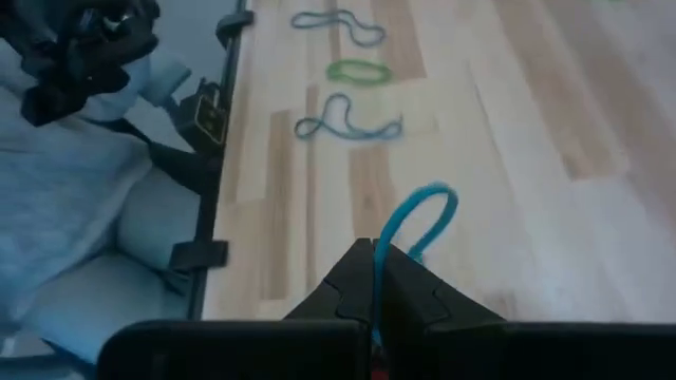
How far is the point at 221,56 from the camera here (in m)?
0.475

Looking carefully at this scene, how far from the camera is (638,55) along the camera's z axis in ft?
0.998

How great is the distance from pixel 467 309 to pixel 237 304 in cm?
27.1

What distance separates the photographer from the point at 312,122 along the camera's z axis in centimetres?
37.1

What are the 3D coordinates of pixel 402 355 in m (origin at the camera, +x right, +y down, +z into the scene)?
(0.014, 0.035, 0.073)

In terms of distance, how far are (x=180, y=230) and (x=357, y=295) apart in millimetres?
341

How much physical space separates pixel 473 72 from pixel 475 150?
0.309 feet

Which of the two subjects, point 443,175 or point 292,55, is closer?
point 443,175

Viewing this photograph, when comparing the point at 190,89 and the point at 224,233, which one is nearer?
the point at 224,233

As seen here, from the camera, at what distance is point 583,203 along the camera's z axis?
0.850 ft

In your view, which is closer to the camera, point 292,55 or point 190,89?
point 190,89

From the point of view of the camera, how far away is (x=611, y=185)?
26.0cm

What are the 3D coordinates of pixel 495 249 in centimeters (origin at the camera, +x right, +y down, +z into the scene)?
(11.9, 4.4, 26.1)

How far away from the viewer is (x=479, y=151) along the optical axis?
0.302 metres

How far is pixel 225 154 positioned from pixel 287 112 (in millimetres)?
84

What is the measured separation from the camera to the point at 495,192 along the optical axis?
281mm

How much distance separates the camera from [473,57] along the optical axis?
0.354 meters
